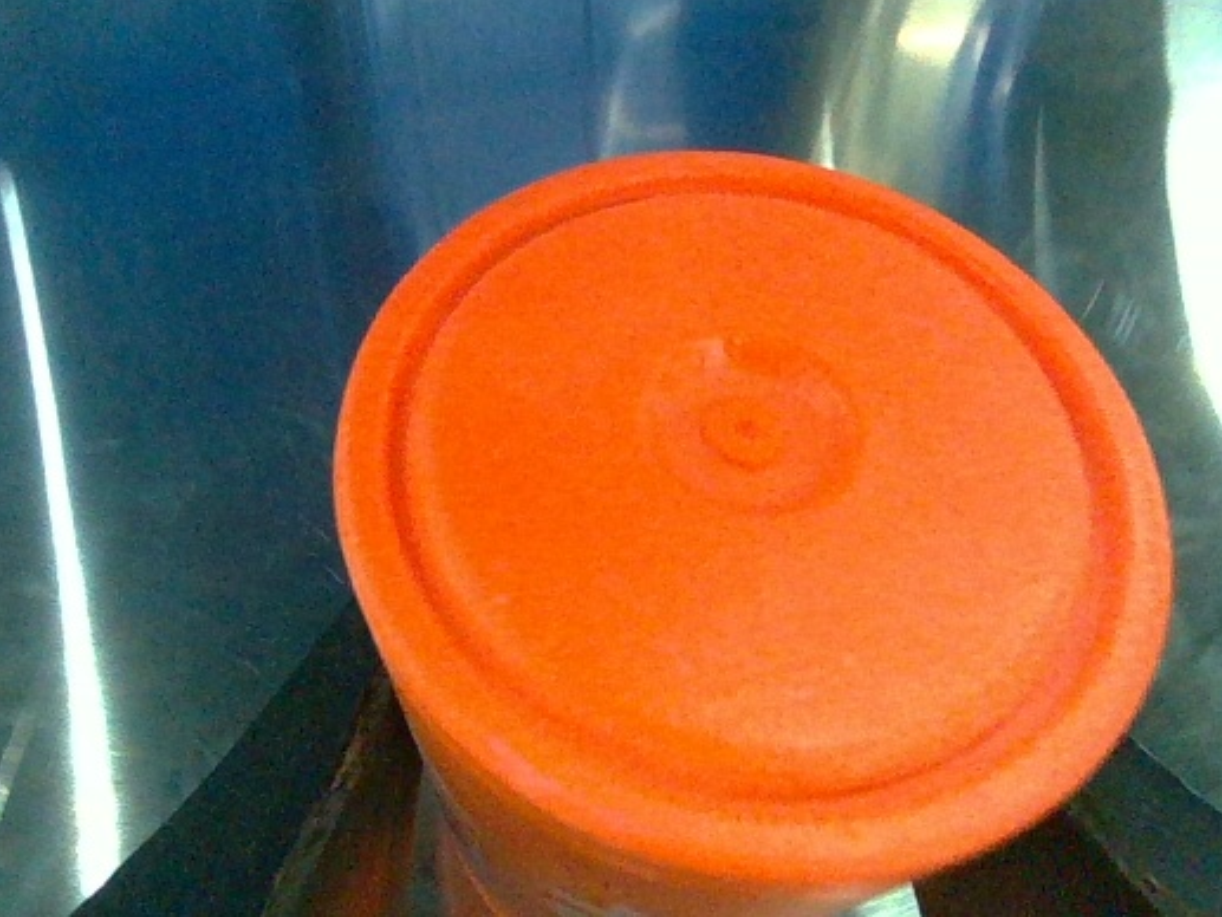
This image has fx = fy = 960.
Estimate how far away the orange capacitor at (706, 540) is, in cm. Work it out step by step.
Actual span ≈ 5.1 cm
Edge pixels: (372, 637), (1135, 417)
Apparent span = sqrt((1135 - 372)^2 + (637 - 417)^2) = 794 px
Depth = focal length * actual span / apparent span = 960 * 5.1 / 794 = 6.2 cm
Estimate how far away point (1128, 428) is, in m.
0.06
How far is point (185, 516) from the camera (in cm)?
18.4
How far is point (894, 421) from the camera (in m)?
0.06
